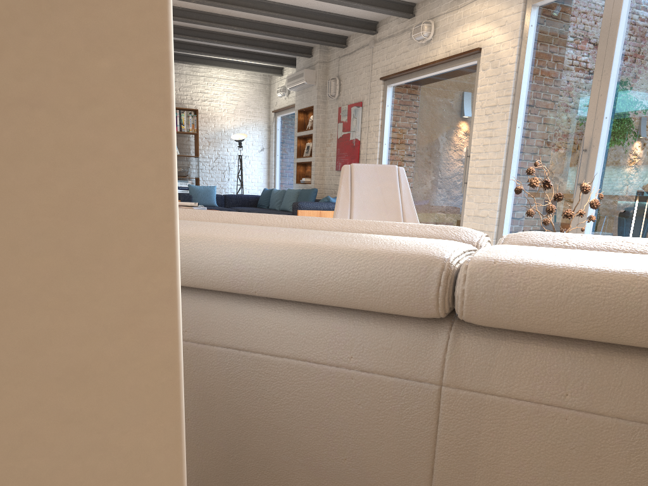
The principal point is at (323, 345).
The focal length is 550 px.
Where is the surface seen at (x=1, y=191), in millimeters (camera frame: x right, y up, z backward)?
(-215, 103, -368)

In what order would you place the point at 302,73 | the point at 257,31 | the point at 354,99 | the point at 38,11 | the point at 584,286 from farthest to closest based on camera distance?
1. the point at 302,73
2. the point at 354,99
3. the point at 257,31
4. the point at 584,286
5. the point at 38,11

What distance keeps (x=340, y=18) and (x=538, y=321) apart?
792 cm

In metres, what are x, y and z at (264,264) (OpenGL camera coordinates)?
(-0.09, 0.12, -0.82)

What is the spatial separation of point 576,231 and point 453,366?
15.8ft

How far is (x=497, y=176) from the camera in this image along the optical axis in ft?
18.8

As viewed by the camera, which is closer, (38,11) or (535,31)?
(38,11)

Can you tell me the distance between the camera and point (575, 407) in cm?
69

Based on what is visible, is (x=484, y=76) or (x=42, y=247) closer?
(x=42, y=247)

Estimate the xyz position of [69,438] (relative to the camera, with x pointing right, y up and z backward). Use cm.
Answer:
(-20, -7, -43)

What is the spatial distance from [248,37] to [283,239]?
905 centimetres

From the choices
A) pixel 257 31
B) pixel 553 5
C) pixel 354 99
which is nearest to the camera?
pixel 553 5

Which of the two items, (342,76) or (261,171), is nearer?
(342,76)

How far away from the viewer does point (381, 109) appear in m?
7.66

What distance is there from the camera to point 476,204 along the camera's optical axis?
238 inches

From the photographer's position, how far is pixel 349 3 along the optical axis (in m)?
6.40

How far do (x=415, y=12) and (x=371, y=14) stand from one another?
72 centimetres

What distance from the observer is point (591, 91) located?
470 cm

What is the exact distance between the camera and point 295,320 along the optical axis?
0.85 meters

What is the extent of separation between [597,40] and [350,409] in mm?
5225

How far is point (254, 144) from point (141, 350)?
11915mm

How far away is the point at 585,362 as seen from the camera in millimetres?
689

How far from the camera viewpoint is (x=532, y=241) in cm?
91
